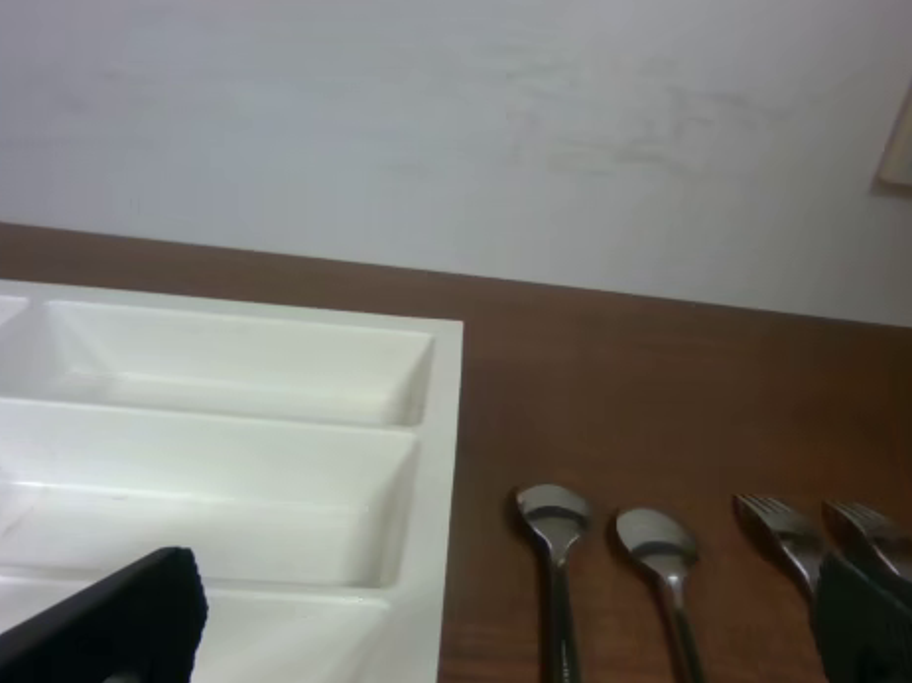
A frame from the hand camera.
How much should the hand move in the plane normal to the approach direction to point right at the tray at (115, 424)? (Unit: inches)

left by 7.5 inches, down by 3.7 inches

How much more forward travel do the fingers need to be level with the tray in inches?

7.7 inches

